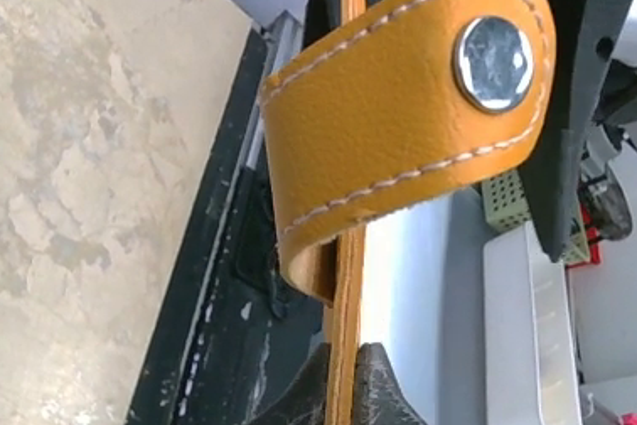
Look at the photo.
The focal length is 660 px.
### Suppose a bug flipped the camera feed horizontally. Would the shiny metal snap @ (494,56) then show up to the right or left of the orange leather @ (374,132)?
Left

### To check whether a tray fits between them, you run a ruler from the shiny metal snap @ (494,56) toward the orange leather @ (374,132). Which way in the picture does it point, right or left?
Left

